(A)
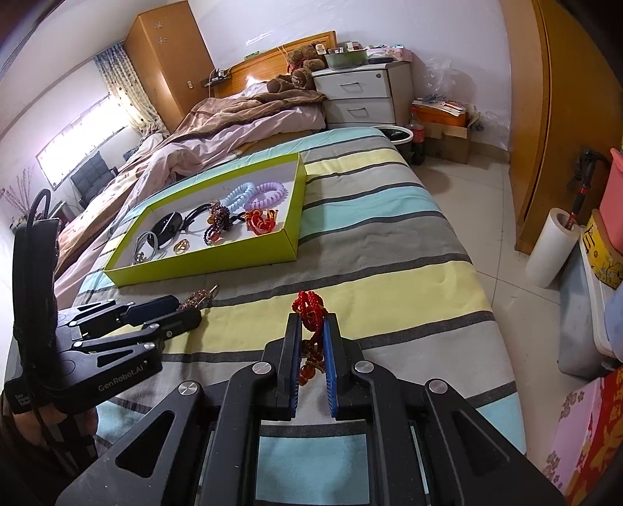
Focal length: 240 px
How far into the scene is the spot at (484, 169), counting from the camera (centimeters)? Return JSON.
{"result_cm": 100.4}
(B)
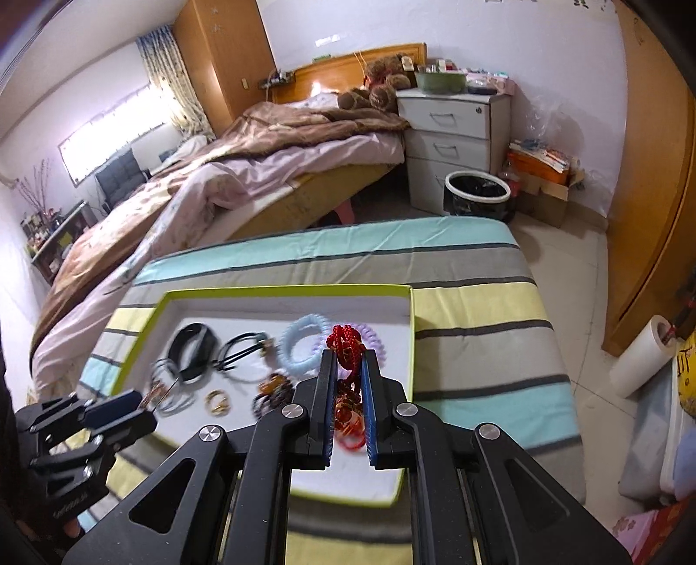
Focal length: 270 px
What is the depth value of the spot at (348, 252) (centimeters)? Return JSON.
{"result_cm": 29.1}
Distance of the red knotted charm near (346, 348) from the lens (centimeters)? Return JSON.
{"result_cm": 12.5}
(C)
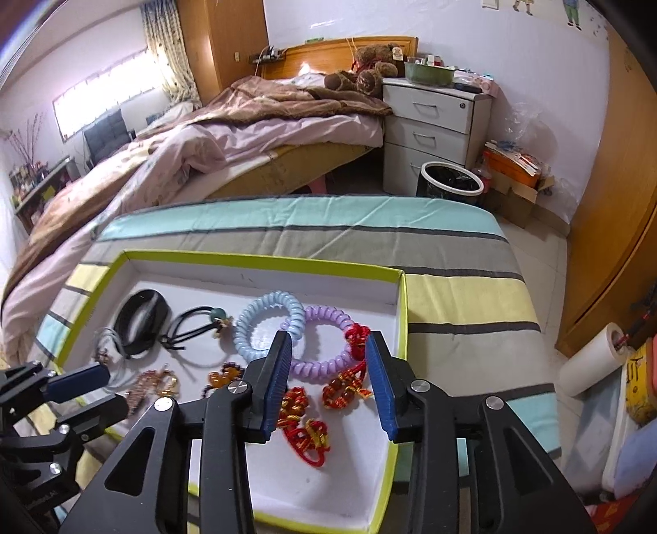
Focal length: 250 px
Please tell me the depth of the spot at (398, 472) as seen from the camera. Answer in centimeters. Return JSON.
{"result_cm": 10.2}
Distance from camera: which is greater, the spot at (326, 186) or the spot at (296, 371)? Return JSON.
{"result": "spot at (326, 186)"}
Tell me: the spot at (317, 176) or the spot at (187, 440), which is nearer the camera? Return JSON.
{"result": "spot at (187, 440)"}
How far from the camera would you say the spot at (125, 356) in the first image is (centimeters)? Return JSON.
{"result_cm": 9.5}
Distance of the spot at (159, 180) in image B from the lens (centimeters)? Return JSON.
{"result_cm": 133.5}
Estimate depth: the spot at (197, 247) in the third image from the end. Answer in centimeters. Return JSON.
{"result_cm": 25.4}
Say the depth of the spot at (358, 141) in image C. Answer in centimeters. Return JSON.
{"result_cm": 89.7}
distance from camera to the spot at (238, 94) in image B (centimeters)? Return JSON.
{"result_cm": 166.0}
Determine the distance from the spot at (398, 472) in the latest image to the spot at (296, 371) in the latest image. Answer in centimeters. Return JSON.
{"result_cm": 8.6}
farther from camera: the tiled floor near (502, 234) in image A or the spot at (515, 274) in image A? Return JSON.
{"result": "tiled floor near (502, 234) in image A"}
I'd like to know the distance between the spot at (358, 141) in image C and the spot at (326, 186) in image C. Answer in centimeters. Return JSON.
{"result_cm": 30.7}
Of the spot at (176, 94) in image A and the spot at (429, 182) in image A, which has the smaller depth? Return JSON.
{"result": "spot at (429, 182) in image A"}
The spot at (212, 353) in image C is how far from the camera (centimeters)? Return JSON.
{"result_cm": 16.0}
